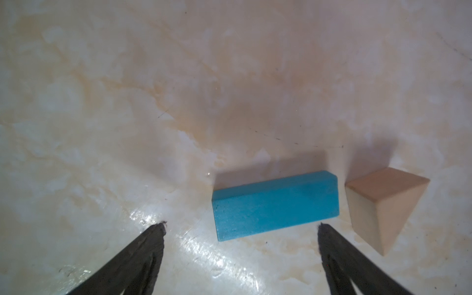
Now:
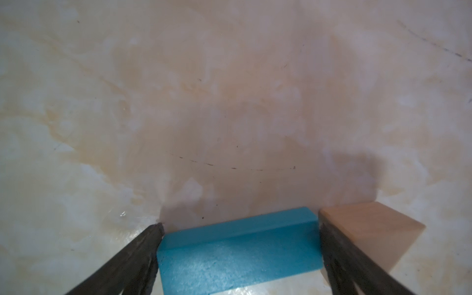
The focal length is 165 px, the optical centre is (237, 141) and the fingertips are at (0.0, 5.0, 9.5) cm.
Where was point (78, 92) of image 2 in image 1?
[181, 72]
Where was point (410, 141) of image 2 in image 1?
[433, 132]
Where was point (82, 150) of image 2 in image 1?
[180, 119]
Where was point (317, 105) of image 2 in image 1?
[366, 98]
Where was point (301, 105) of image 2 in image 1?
[353, 96]
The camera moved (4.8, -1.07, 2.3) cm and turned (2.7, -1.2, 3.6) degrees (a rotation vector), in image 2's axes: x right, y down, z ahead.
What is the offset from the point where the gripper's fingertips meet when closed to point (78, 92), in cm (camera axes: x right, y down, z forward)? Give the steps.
Match in image 1: (181, 72)
Lens distortion: small
Without the rotation = (181, 72) rotated by (-2.7, 1.2, -3.6) degrees = (182, 85)
Parallax in x = 182 - 78 = 104 px
Pixels from centre = 182 - 237 = -55 px
Depth = (focal length * move right - pixels from centre * move ahead) / parallax = (165 * 4.8 - (-55) * 2.3) / 104 = (792 - (-126.5)) / 104 = 918.5 / 104 = 8.8 cm
Right of the camera ~ -8.6 cm
Down from the camera ~ -2.5 cm
From the fingertips = (right, down, depth) - fingertips = (-8.6, -2.5, 8.8) - (0.0, 5.0, 9.5) = (-8.6, -7.5, -0.7) cm
Would the fingertips close on that exact spot? no
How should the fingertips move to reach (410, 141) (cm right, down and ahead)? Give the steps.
Match in image 1: (433, 132)
Lens distortion: small
Without the rotation = (433, 132) rotated by (-2.7, 1.2, -3.6) degrees = (440, 127)
Parallax in x = 440 - 410 = 30 px
Pixels from centre = 440 - 237 = 203 px
Depth = (focal length * move right - pixels from centre * move ahead) / parallax = (165 * 4.8 - 203 * 2.3) / 30 = (792 - 466.9) / 30 = 325.1 / 30 = 10.8 cm
Right of the camera = (x - centre x) * depth / focal length = (410 - 237) * 10.8 / 165 = 11.3 cm
Down from the camera = (y - centre y) * depth / focal length = (141 - 141) * 10.8 / 165 = 0.0 cm
From the fingertips = (right, down, depth) - fingertips = (11.3, 0.0, 10.8) - (0.0, 5.0, 9.5) = (11.3, -5.0, 1.3) cm
Would the fingertips close on that exact spot? no
